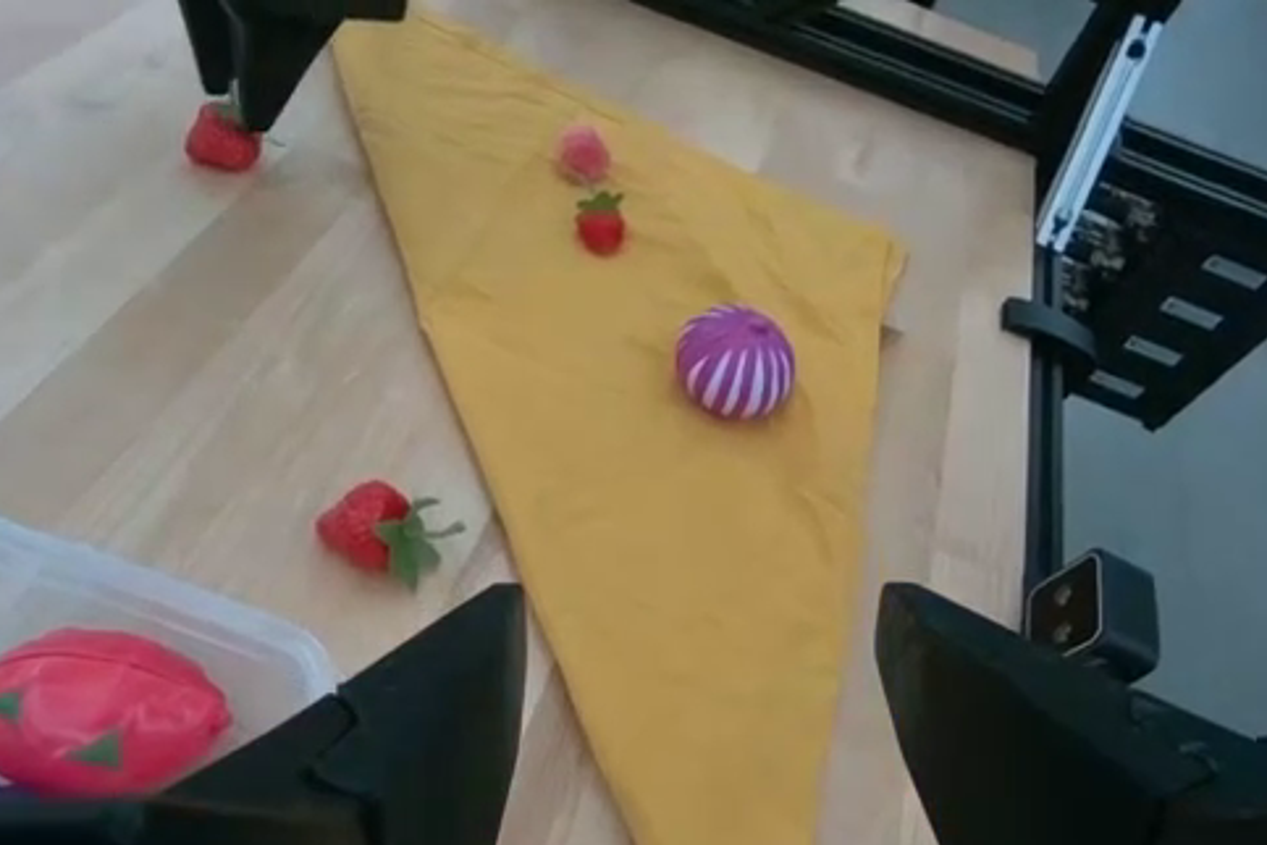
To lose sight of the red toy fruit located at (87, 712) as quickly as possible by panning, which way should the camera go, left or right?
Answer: Right.
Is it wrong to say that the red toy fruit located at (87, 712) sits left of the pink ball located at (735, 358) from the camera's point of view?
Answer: No.
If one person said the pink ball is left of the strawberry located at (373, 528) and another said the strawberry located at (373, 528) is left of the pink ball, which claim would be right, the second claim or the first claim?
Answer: The second claim.
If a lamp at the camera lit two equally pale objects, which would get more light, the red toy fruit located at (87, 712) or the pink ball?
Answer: The red toy fruit.
